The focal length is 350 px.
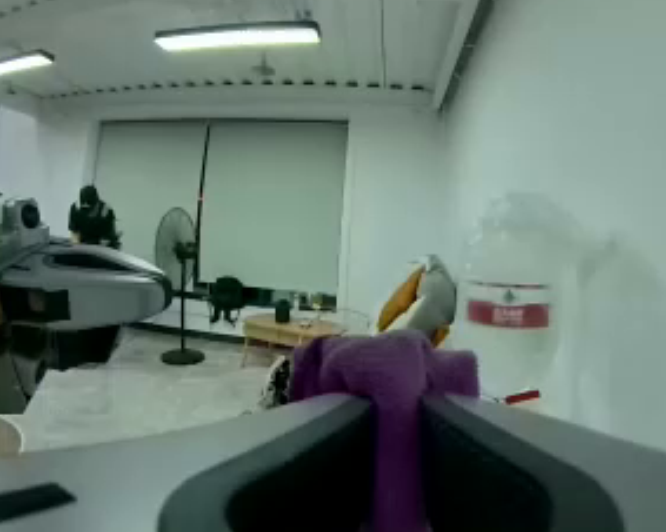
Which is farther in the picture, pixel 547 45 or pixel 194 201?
pixel 194 201

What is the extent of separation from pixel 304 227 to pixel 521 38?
3.221 meters

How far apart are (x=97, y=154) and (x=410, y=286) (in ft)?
15.316

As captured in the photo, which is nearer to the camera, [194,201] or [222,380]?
[222,380]

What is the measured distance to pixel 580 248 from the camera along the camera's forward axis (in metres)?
0.713

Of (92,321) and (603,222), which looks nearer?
(92,321)

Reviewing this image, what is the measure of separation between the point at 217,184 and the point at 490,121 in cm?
345.4

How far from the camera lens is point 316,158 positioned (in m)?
4.139

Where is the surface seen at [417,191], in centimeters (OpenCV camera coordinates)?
(93.4, -82.6, 380.9)

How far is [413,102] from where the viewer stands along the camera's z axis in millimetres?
3748

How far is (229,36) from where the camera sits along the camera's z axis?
2205 mm

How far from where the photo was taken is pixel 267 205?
427.6 cm

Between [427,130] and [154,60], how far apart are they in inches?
125.49

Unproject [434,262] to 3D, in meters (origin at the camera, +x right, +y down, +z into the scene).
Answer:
(0.794, -0.019, 2.725)

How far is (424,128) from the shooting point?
148.01 inches

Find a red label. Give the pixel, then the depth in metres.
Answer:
(509, 316), 0.744 metres

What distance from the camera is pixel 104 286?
0.682ft

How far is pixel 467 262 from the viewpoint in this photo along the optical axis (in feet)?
2.762
